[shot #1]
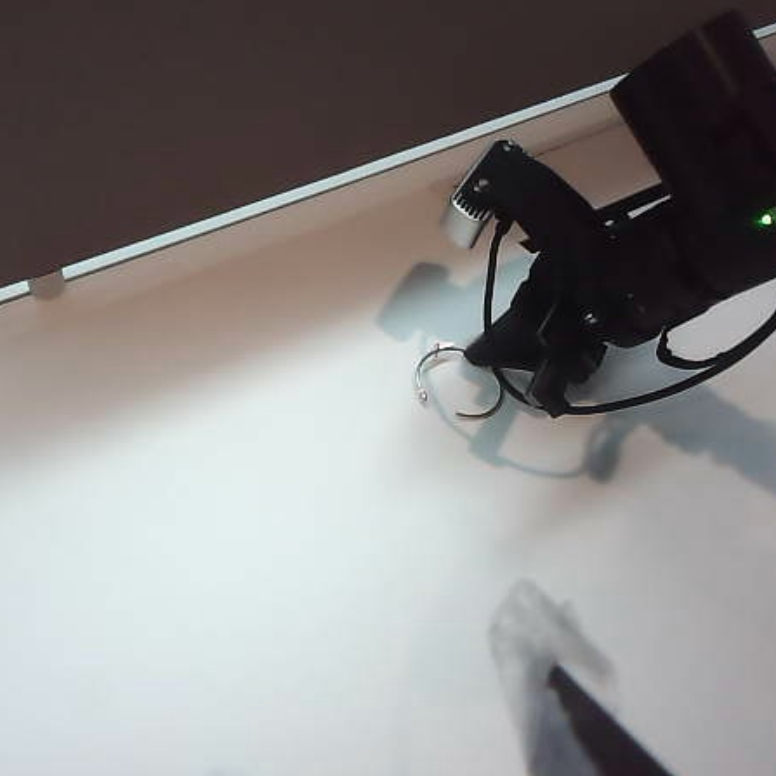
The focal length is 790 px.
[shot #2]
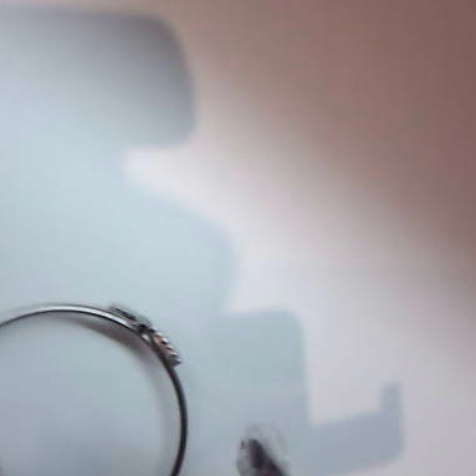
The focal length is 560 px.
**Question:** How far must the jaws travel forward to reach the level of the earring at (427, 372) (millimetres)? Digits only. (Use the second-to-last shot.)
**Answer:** 369

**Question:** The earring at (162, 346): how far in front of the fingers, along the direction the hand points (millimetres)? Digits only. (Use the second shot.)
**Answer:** 34

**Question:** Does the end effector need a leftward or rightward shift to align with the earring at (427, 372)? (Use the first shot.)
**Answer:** right

